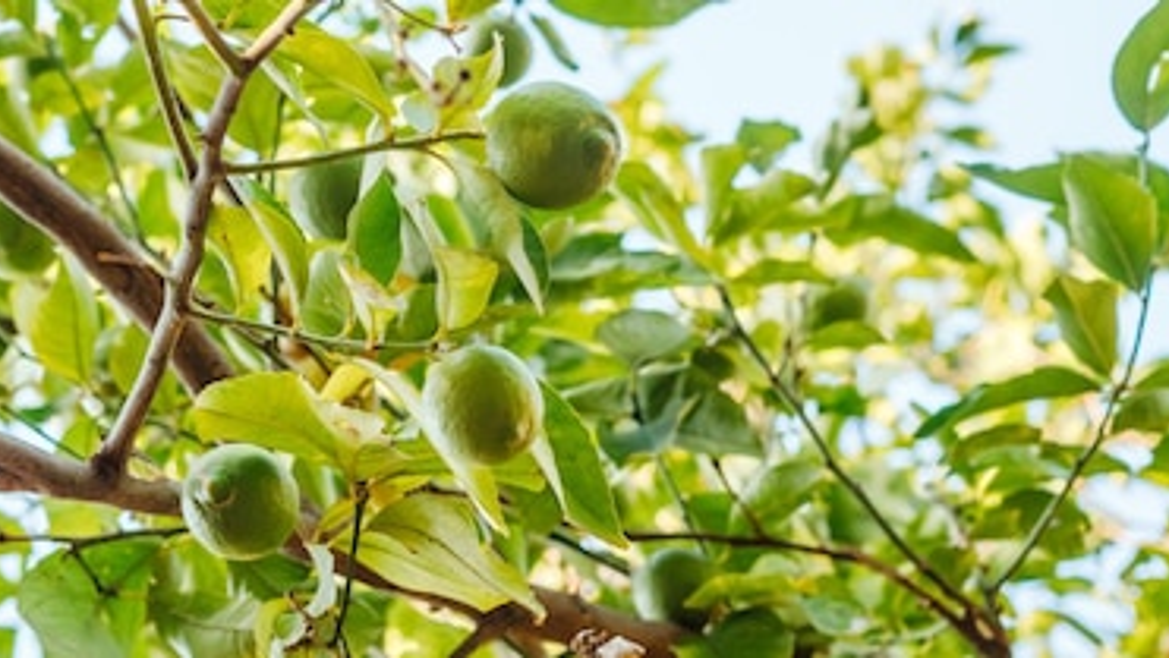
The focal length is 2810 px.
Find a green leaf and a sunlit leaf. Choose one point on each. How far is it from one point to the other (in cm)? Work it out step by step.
Green leaf: at (1009, 395), depth ≈ 138.0 cm
Sunlit leaf: at (439, 552), depth ≈ 109.7 cm
Difference across the image ≈ 30.9 cm
Depth difference = 138.0 - 109.7 = 28.3 cm
Straight-line distance = sqrt(difference across the image^2 + depth difference^2) = sqrt(30.9^2 + 28.3^2) = 41.9 cm
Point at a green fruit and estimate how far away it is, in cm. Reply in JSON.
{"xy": [552, 146], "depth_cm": 103.5}
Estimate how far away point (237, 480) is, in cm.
107.5
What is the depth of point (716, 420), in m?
1.518
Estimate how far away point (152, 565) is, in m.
1.348
